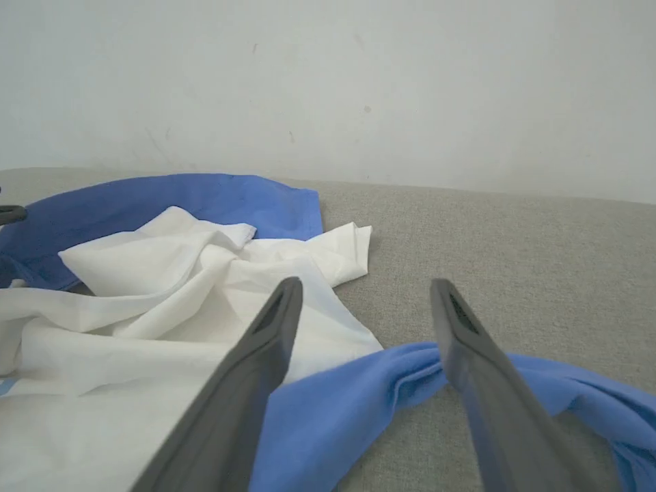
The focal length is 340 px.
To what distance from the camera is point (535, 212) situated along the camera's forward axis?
1.108 feet

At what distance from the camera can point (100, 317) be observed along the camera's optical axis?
0.224 m

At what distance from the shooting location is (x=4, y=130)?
71.3 centimetres

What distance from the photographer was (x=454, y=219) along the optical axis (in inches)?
13.12

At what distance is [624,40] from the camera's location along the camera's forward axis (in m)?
0.341

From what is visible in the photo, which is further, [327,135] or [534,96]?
[327,135]

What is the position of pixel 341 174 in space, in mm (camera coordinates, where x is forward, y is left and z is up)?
(570, -22, 120)

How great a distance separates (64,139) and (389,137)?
0.624 m

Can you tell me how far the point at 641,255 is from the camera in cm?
27.0

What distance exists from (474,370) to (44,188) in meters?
0.588

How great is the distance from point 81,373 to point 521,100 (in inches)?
20.80

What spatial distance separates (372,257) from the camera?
0.291 meters

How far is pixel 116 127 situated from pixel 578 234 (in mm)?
729

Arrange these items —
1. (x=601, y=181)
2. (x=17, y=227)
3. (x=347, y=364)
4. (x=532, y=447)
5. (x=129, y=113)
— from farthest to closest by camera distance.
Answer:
(x=129, y=113) > (x=601, y=181) > (x=17, y=227) > (x=347, y=364) > (x=532, y=447)

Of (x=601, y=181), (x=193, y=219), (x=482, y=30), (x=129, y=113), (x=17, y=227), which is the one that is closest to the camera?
(x=17, y=227)

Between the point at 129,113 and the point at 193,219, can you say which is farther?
the point at 129,113

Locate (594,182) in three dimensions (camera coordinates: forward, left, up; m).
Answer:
(0.459, -0.399, 0.095)

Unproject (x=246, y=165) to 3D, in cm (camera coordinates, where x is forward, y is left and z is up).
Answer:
(61.2, 14.3, 14.2)

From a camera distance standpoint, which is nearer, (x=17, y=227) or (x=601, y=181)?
(x=17, y=227)

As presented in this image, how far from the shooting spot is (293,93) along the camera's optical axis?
1.644ft

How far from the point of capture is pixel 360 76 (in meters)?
0.458

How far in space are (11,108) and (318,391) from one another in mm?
830

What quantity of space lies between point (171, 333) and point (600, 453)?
10.45 inches
